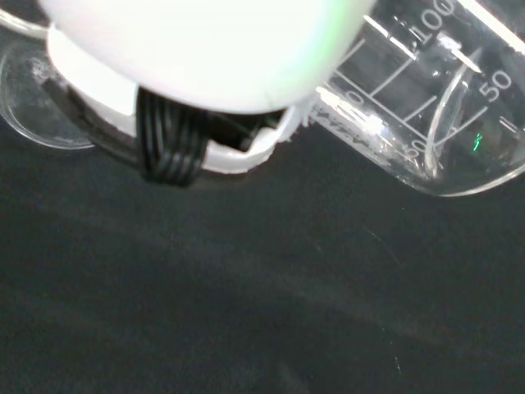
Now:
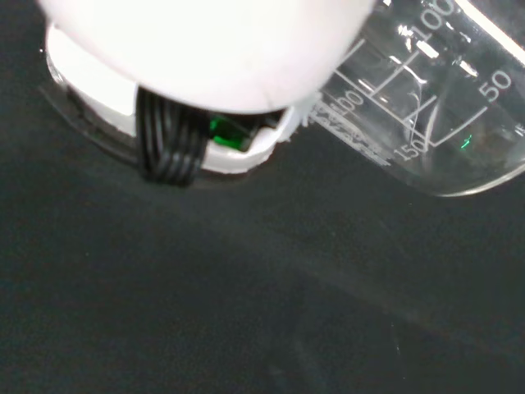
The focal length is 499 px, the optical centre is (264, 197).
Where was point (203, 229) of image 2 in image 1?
[173, 256]
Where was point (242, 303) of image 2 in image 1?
[221, 332]
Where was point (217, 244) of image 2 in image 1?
[190, 270]
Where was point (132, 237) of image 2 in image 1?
[95, 271]
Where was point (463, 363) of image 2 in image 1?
[470, 377]
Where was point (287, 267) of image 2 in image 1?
[269, 289]
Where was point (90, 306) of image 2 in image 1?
[52, 350]
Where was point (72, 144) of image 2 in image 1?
[24, 177]
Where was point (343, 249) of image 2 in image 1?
[330, 264]
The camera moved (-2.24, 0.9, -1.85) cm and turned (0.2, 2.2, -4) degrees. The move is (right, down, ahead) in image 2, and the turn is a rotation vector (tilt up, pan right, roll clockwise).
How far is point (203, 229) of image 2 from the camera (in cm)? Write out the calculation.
In image 1: (173, 256)
Lens distortion: small
Without the rotation = (173, 256) rotated by (-0.2, -2.2, 4) degrees = (149, 251)
Shift in x = 149 − 203 = -54 px
Pixels from centre = 149 − 264 = -115 px
Depth = (focal length × move right − pixels from centre × move ahead) / shift = (499 × (-2.24) − (-115) × (-1.85)) / (-54) = (-1117.76 − 212.75) / (-54) = -1330.51 / (-54) = 24.6 cm
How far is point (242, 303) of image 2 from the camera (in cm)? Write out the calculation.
In image 1: (221, 332)
Lens distortion: small
Without the rotation = (221, 332) rotated by (-0.2, -2.2, 4) degrees = (192, 330)
Shift in x = 192 − 242 = -50 px
Pixels from centre = 192 − 264 = -72 px
Depth = (focal length × move right − pixels from centre × move ahead) / shift = (499 × (-2.24) − (-72) × (-1.85)) / (-50) = (-1117.76 − 133.2) / (-50) = -1250.96 / (-50) = 25.0 cm
